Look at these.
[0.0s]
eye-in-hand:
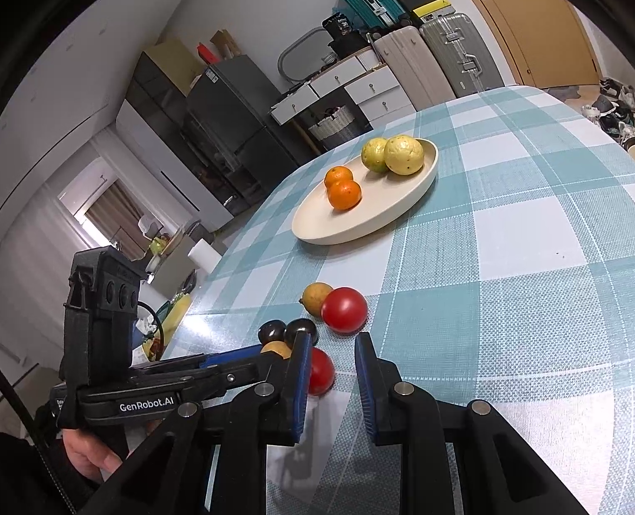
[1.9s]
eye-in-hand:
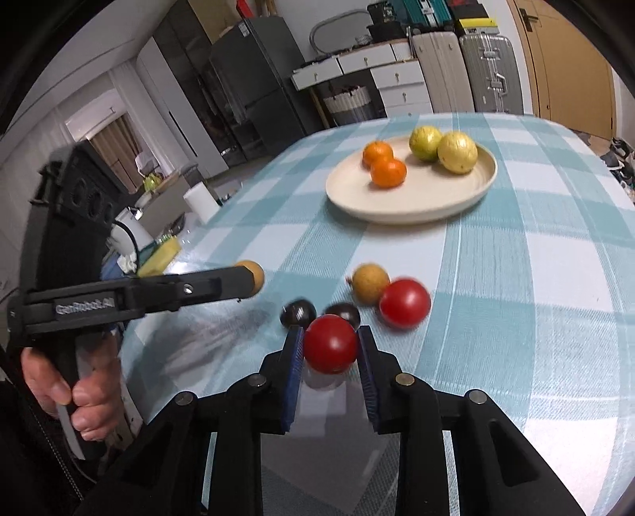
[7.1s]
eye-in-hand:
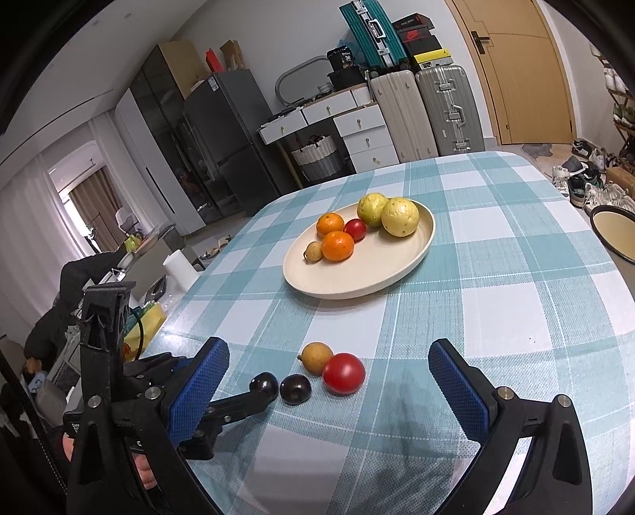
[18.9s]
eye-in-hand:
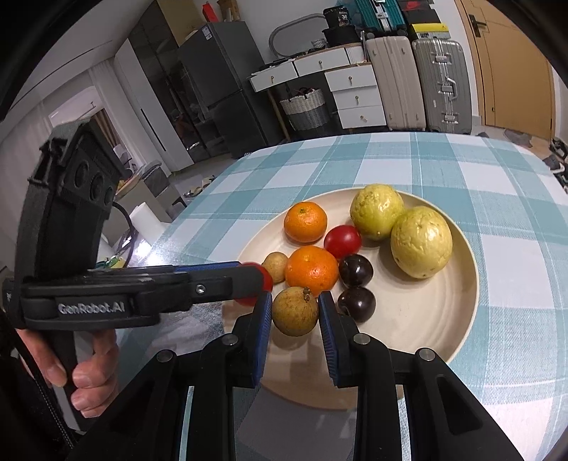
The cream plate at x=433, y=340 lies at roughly 10 centimetres from the camera.
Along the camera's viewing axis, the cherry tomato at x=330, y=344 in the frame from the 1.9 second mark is 11 centimetres out.
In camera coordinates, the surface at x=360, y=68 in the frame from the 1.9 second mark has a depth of 127 centimetres.
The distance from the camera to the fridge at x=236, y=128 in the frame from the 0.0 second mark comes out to 205 centimetres.
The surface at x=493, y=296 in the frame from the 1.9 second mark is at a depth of 13 centimetres.
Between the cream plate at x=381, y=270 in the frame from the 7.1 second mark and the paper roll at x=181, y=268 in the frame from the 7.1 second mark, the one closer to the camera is the cream plate.
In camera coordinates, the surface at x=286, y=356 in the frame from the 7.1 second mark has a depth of 22 centimetres.
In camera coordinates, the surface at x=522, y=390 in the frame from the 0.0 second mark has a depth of 7 centimetres.
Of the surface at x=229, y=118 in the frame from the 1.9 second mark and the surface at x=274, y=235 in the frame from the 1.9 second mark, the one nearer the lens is the surface at x=274, y=235 in the frame from the 1.9 second mark.
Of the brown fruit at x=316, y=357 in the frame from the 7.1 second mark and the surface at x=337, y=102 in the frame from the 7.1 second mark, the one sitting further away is the surface at x=337, y=102 in the frame from the 7.1 second mark.
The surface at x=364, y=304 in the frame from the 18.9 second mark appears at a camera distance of 13 centimetres.
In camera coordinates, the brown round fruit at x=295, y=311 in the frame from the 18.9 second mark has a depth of 11 centimetres.
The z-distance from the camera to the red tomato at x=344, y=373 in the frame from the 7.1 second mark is 16 centimetres.
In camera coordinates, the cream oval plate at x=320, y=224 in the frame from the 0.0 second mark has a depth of 31 centimetres.
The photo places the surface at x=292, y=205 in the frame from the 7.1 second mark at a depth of 56 centimetres.
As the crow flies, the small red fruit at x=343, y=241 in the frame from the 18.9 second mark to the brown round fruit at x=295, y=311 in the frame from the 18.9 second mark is 8 centimetres.
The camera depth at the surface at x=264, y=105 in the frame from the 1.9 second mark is 179 centimetres.
